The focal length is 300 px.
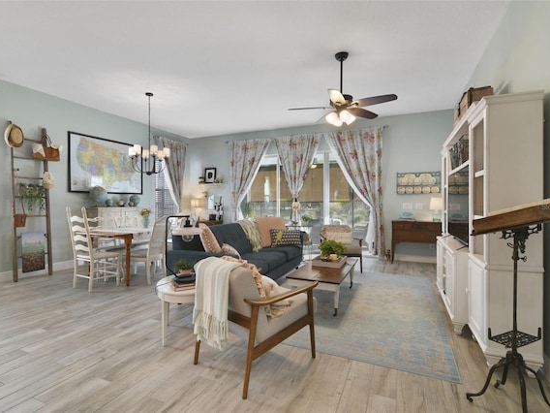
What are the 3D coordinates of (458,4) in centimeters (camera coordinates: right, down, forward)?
(168, -185, 276)

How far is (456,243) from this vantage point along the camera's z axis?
10.8 ft

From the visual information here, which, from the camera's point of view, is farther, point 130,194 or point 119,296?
point 130,194

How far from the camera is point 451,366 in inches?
87.6

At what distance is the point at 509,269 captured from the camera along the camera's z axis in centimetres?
210

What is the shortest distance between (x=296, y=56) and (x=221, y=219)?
4981 millimetres

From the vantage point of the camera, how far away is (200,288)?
79.7 inches

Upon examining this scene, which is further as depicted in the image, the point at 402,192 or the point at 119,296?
the point at 402,192

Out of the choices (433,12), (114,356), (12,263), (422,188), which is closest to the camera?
(114,356)

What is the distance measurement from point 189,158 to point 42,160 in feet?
12.4

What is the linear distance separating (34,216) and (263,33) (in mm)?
4473

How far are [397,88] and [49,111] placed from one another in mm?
5786

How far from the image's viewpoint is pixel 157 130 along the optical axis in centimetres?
718

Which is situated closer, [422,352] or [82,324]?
[422,352]

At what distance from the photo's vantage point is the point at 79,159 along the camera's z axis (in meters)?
5.37

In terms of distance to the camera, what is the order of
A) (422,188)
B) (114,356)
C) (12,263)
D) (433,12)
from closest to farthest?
1. (114,356)
2. (433,12)
3. (12,263)
4. (422,188)

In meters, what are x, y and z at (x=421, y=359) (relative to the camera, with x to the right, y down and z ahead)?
(1.14, 1.19, 2.33)

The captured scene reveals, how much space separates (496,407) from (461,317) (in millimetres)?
1055

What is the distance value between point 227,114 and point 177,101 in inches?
44.0

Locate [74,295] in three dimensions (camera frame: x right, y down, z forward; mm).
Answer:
(-2633, 1160, 3784)

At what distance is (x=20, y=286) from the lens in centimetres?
412

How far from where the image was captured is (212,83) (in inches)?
175

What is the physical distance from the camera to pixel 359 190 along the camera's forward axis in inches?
254
